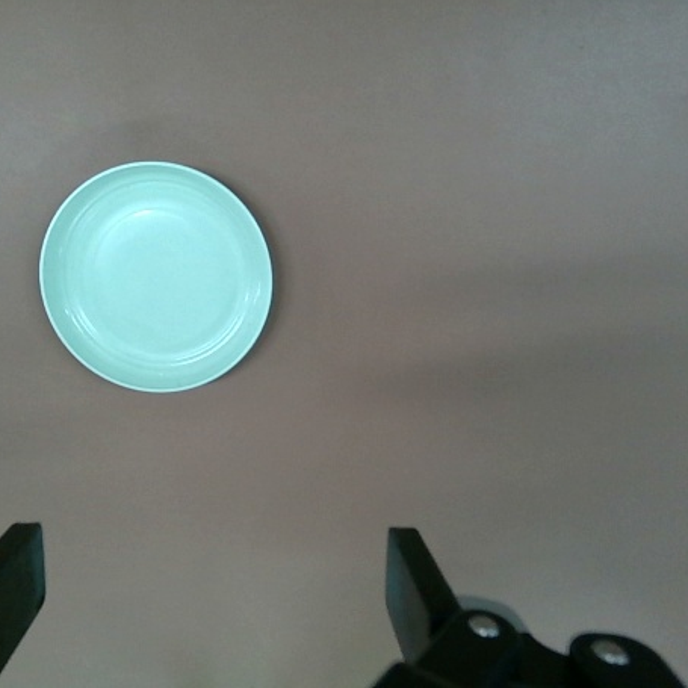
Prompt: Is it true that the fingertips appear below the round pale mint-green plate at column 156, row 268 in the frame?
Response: Yes.

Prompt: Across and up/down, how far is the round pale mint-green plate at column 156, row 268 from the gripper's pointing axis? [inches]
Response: 3.0 in to the left, 2.8 in up.

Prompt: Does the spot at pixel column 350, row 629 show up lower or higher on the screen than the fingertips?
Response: Lower.

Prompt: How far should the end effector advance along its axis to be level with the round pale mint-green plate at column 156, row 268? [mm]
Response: About 365 mm.

